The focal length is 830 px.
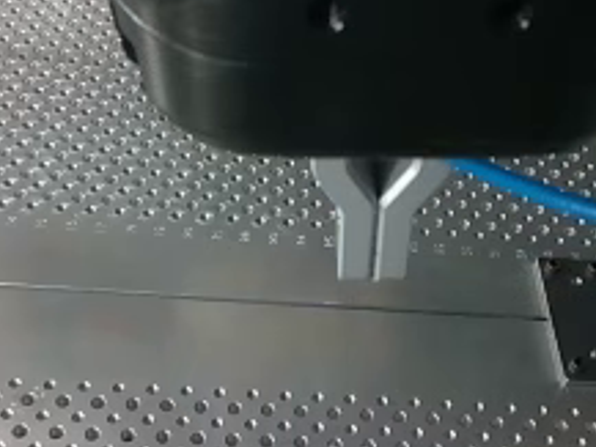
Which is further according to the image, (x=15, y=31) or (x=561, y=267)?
(x=15, y=31)

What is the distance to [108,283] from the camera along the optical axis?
1.804ft

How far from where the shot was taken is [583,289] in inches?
22.78

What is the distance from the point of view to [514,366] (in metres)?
0.54

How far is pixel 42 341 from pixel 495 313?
0.29 metres

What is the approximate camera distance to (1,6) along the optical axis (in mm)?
730

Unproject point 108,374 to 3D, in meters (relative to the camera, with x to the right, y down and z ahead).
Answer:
(-0.114, 0.091, 0.507)

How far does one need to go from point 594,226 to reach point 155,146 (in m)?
0.34

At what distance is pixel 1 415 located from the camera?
48.7 centimetres

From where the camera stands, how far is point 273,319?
0.54 metres

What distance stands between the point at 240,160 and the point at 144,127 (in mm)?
81

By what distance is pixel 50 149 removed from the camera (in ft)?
2.05

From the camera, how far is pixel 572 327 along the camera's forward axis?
556 mm

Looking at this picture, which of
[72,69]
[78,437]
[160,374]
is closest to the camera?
[78,437]

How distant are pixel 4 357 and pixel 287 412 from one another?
17.4 centimetres

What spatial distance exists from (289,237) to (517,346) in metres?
0.17

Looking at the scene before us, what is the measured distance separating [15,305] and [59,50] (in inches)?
10.15

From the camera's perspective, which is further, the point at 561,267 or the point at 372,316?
the point at 561,267

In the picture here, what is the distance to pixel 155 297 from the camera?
548 millimetres

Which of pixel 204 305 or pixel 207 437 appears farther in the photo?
pixel 204 305

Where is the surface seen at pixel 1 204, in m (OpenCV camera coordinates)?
(-0.207, -0.013, 0.586)

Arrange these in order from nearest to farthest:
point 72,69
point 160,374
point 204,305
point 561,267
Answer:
point 160,374, point 204,305, point 561,267, point 72,69

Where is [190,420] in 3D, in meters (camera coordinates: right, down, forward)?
(-0.063, 0.116, 0.492)
